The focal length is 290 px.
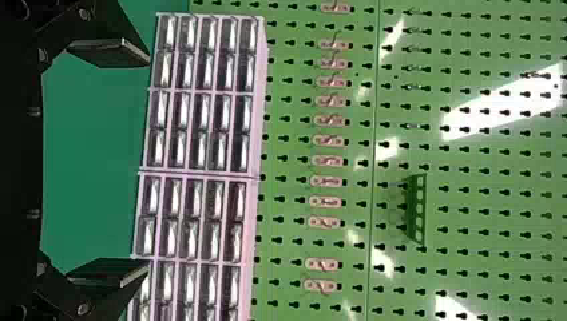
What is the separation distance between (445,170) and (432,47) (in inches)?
12.33

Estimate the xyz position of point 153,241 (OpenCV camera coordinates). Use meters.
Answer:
(-0.251, 0.149, 0.547)

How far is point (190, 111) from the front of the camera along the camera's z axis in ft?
1.857

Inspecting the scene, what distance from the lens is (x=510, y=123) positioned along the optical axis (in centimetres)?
70.5

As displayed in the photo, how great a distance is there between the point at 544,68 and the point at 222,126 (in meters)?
0.803

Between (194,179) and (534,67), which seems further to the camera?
(534,67)

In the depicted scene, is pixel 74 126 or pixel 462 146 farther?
pixel 462 146

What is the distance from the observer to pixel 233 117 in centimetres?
56.8

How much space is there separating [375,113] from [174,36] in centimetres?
48.4

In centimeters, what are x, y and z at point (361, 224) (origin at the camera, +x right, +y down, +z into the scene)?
(19.0, 15.0, 71.3)

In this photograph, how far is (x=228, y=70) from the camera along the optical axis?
57.2 centimetres

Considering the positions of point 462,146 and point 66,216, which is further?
point 462,146

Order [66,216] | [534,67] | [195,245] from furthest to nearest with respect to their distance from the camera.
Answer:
[534,67]
[195,245]
[66,216]

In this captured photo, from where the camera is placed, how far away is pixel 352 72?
72.5cm

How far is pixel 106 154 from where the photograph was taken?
459 mm

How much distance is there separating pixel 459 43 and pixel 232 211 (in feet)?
2.279

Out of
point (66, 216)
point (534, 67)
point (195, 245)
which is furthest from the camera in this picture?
point (534, 67)

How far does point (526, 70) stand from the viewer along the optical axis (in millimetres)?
714

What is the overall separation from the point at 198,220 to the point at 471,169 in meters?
0.643

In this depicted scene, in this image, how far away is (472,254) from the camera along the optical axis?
26.78 inches

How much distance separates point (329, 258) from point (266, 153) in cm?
29.5

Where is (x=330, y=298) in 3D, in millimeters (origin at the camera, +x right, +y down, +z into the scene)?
(109, 321, 679)

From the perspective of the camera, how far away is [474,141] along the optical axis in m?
0.704
